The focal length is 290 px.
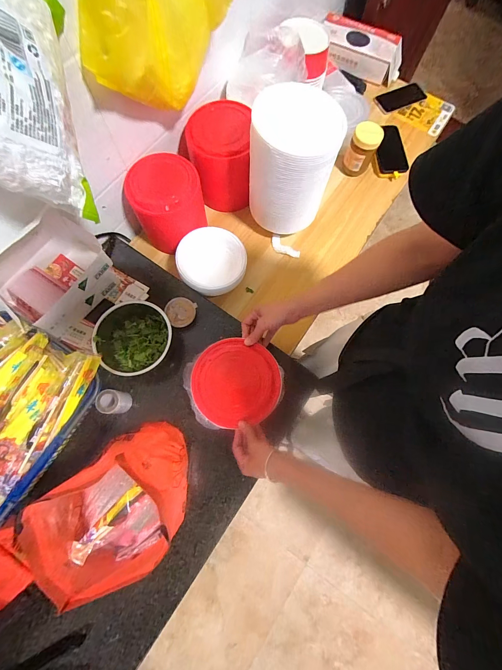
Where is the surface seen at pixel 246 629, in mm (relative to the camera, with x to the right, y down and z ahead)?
(-17, 1157, 1125)

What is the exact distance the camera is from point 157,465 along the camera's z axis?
430 millimetres

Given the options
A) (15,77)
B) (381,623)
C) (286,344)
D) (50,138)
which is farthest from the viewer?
(381,623)

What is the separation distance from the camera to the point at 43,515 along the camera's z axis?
0.42 meters

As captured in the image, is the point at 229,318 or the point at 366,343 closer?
the point at 366,343

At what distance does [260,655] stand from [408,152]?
1.85 metres

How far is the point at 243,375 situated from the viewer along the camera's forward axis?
54.6cm

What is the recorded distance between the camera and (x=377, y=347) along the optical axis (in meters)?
0.42

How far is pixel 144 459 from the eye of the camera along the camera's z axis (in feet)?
1.41

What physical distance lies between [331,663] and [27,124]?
1.77m

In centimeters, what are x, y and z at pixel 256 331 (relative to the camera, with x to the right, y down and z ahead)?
(1.1, -0.7, 54.7)

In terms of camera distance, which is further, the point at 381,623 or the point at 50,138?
the point at 381,623

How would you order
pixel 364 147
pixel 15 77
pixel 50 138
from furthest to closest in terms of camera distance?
pixel 364 147 → pixel 50 138 → pixel 15 77

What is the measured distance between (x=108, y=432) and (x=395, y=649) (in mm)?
1436

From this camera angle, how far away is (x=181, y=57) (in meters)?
0.49

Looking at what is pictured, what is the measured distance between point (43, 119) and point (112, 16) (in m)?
0.20

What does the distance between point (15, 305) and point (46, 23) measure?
424mm

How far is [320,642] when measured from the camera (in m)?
1.11

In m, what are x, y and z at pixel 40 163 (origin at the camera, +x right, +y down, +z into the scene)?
(-0.244, -0.199, 0.332)

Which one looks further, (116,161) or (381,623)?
(381,623)

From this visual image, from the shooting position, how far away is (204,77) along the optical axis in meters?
0.71

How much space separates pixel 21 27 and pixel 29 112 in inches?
3.30

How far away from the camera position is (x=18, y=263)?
49.5cm
